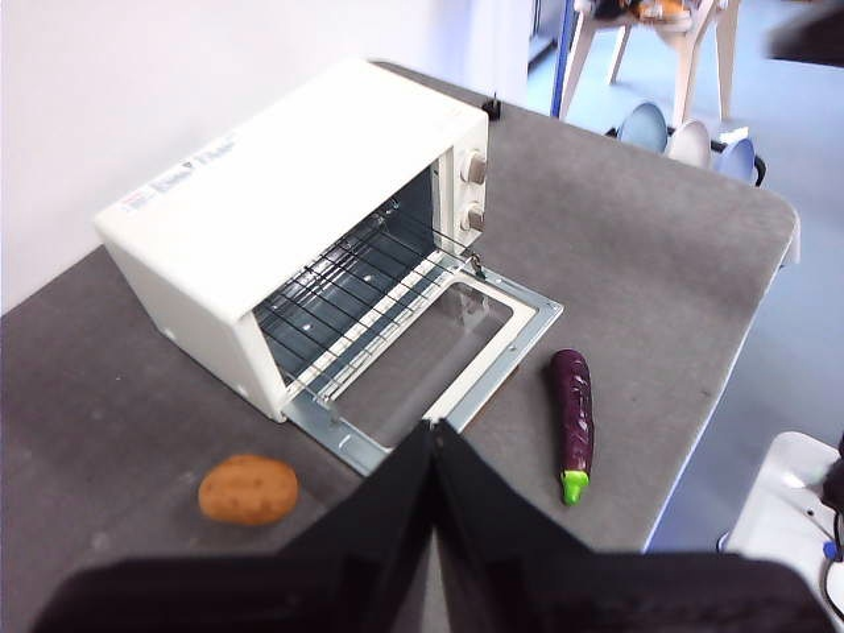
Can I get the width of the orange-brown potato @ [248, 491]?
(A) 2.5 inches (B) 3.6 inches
(A) 2.5 inches
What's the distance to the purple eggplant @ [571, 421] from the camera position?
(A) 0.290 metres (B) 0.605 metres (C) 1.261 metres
(B) 0.605 metres
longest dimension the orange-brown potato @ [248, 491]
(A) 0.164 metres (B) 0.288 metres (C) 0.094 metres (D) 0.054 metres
(C) 0.094 metres
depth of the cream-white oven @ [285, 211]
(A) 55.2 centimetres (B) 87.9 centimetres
(A) 55.2 centimetres
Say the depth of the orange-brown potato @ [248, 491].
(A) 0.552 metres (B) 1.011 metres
(A) 0.552 metres
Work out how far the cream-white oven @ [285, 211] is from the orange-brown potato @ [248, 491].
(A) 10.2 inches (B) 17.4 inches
(A) 10.2 inches
